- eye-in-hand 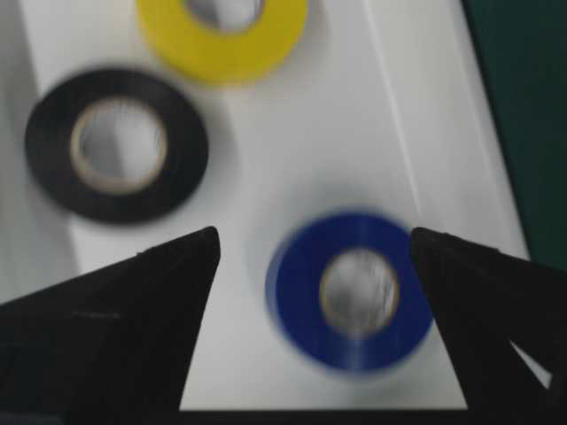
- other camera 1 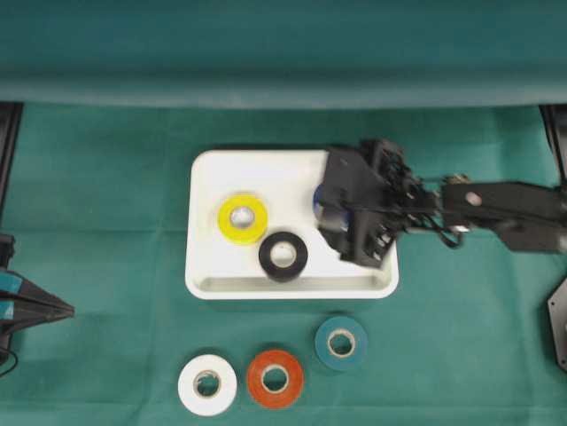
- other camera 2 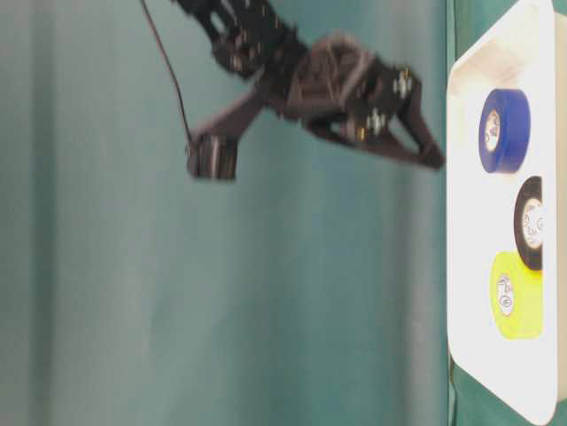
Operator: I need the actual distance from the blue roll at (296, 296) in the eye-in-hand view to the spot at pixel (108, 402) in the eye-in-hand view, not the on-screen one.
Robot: The vector from the blue roll at (296, 296) in the eye-in-hand view to the spot at pixel (108, 402) in the eye-in-hand view has a length of 155 millimeters.
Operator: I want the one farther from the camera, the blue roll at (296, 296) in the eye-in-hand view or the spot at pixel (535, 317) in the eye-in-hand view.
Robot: Looking at the blue roll at (296, 296) in the eye-in-hand view and the spot at pixel (535, 317) in the eye-in-hand view, the one further back is the blue roll at (296, 296) in the eye-in-hand view.
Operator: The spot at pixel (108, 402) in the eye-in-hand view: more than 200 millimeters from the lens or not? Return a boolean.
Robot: False
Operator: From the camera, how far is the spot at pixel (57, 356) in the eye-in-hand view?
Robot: The spot at pixel (57, 356) in the eye-in-hand view lies at roughly 79 millimeters from the camera.
